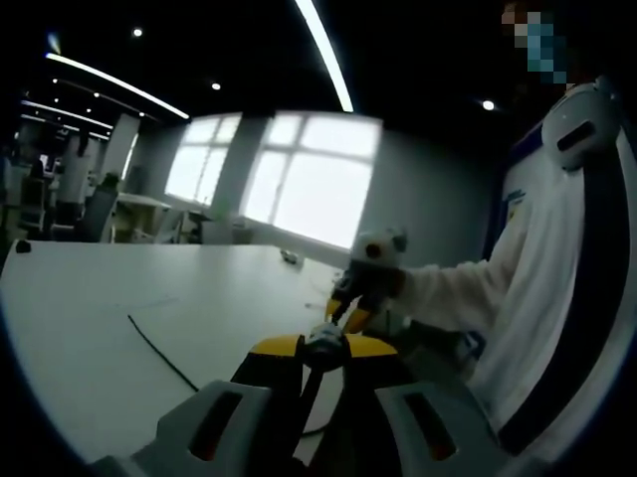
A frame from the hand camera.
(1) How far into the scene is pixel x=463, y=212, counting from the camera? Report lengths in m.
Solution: 2.070m
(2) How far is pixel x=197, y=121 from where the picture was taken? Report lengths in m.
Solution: 3.194m
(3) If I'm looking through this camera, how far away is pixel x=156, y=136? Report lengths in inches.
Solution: 140.3in
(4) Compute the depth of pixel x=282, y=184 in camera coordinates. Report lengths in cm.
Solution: 274.7cm
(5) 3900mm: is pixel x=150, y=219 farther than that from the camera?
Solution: no
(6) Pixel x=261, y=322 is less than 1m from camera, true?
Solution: yes
